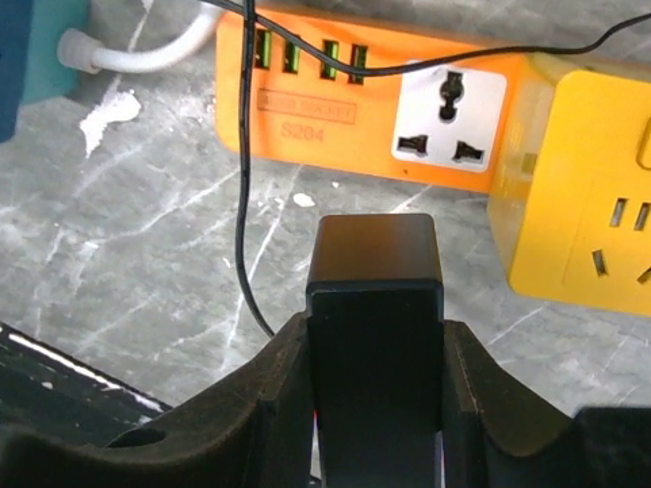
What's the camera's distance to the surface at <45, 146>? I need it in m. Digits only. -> 0.258
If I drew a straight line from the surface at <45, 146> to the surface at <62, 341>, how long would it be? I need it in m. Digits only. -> 0.097
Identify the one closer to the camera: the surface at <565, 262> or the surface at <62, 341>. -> surface at <565, 262>
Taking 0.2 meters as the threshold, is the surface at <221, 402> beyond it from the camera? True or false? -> false
